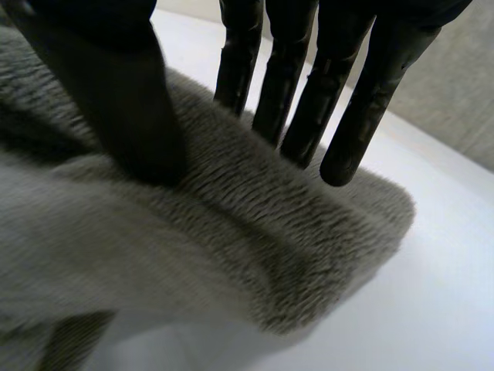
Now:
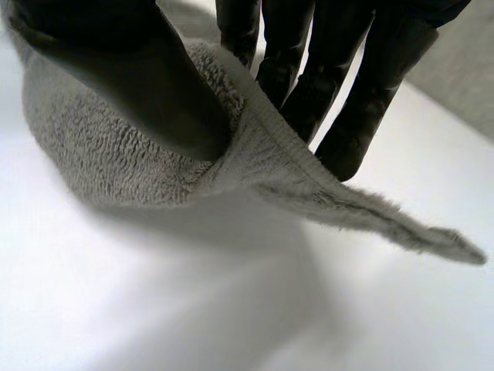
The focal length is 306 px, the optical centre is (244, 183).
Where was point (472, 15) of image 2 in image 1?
out of view
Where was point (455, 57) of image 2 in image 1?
out of view
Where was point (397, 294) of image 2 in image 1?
out of view
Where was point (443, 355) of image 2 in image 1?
out of view
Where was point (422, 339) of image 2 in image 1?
out of view
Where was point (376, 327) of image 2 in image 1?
out of view
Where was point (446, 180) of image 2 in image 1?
out of view
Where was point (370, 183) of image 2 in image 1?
out of view
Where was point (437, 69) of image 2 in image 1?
out of view
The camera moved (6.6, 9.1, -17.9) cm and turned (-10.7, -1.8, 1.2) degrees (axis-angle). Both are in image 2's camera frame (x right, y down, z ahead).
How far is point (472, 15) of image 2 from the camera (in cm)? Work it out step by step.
In image 1: out of view, so can't triangulate
Estimated depth: about 51.2 cm
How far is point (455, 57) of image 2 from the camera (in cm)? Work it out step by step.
In image 1: out of view, so can't triangulate
Estimated depth: about 54.5 cm
